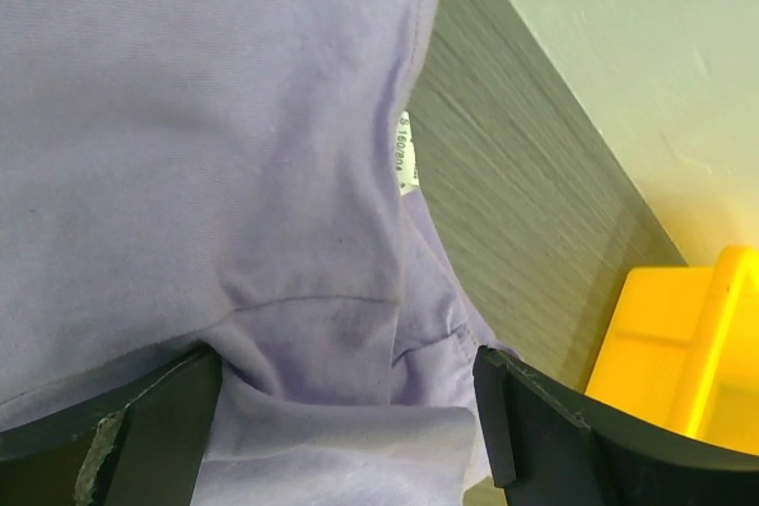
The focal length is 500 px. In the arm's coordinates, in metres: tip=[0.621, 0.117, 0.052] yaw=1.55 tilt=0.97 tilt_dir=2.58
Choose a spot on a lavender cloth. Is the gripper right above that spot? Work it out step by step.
Lavender cloth: at (168, 167)
Spot straight below the gripper: (315, 353)
Gap right in the picture ≈ -0.044 m
Gap up in the picture ≈ 0.055 m
Picture right, in the arm's axes = (cos(yaw), sin(yaw)) = (cos(1.55), sin(1.55)) = (0.021, 1.000)
Picture up, in the arm's axes = (-sin(yaw), cos(yaw)) = (-1.000, 0.021)
Move = gap right * picture right + gap up * picture up = -0.044 * (0.021, 1.000) + 0.055 * (-1.000, 0.021) = (-0.056, -0.043) m
Target = tip + move = (0.621, 0.117) + (-0.056, -0.043) = (0.565, 0.074) m
Length of the move = sqrt((-0.056)^2 + (-0.043)^2) = 0.071 m
Lined up (within 0.02 m)? 0.071 >= 0.02, so no
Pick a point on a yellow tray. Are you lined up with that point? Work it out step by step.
Yellow tray: at (678, 358)
Spot straight below the gripper: (315, 353)
Gap right in the picture ≈ 0.199 m
Gap up in the picture ≈ -0.019 m
Picture right, in the arm's axes = (cos(yaw), sin(yaw)) = (cos(1.55), sin(1.55)) = (0.021, 1.000)
Picture up, in the arm's axes = (-sin(yaw), cos(yaw)) = (-1.000, 0.021)
Move = gap right * picture right + gap up * picture up = 0.199 * (0.021, 1.000) + (-0.019) * (-1.000, 0.021) = (0.023, 0.199) m
Target = tip + move = (0.621, 0.117) + (0.023, 0.199) = (0.644, 0.316) m
Length of the move = sqrt(0.023^2 + 0.199^2) = 0.200 m
Lined up (within 0.02 m)? 0.200 >= 0.02, so no
